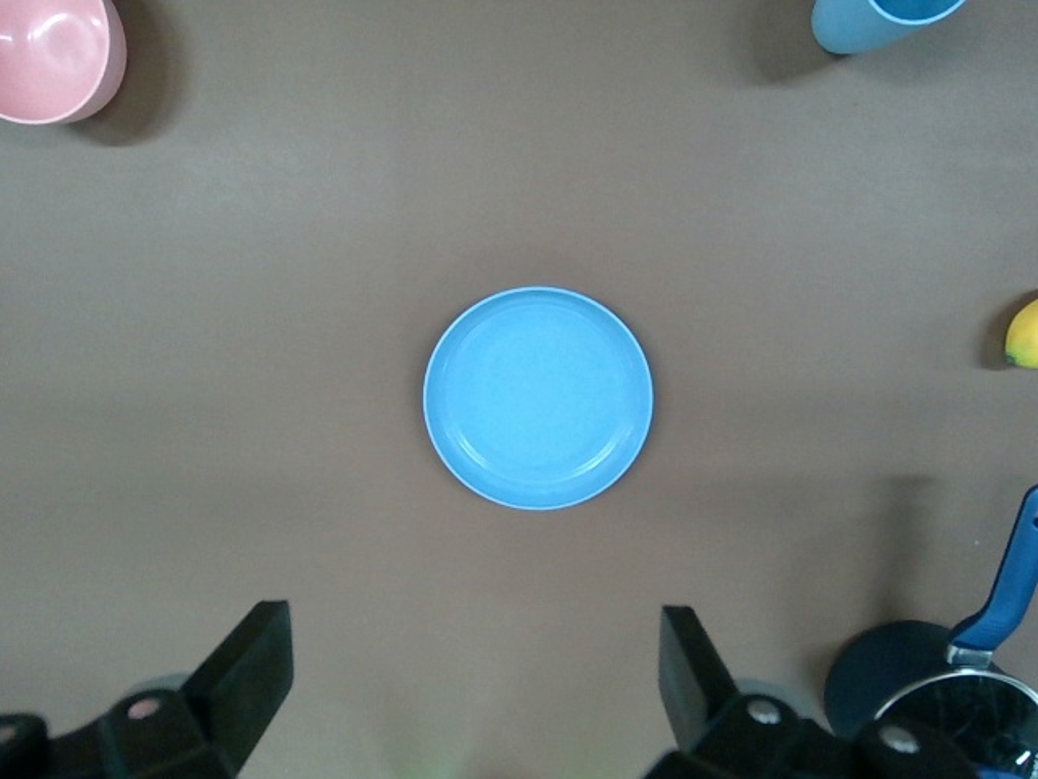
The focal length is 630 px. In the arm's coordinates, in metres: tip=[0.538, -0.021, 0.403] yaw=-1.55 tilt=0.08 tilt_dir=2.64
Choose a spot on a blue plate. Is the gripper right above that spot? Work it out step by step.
Blue plate: at (539, 382)
Going straight down, the gripper lands at: (525, 374)
Error right in the image ≈ 0.012 m
Error up in the image ≈ -0.007 m
Image right, in the arm's axes = (cos(yaw), sin(yaw)) = (cos(-1.55), sin(-1.55)) = (0.021, -1.000)
Image up, in the arm's axes = (-sin(yaw), cos(yaw)) = (1.000, 0.021)
Move = error right · image right + error up · image up = 0.012 · (0.021, -1.000) + (-0.007) · (1.000, 0.021) = (-0.007, -0.012) m
New position = tip + move = (0.538, -0.021) + (-0.007, -0.012) = (0.531, -0.033) m
Distance to move = √((-0.007)² + (-0.012)²) = 0.014 m
Lined up (within 0.02 m)? 0.014 < 0.02, so yes
